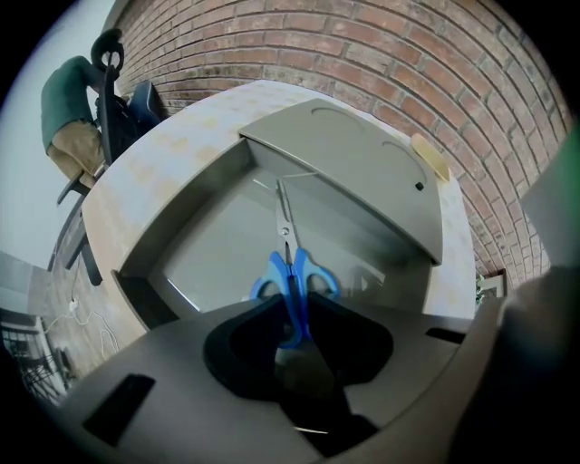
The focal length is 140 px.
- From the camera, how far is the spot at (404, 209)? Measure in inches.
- 4 in
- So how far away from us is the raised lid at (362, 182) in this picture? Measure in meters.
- 0.10 m
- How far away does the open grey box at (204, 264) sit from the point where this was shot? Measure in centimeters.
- 10 cm
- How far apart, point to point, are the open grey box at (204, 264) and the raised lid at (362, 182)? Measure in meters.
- 0.15 m
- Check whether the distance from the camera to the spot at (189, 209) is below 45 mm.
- no
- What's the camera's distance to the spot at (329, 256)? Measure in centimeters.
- 11 cm
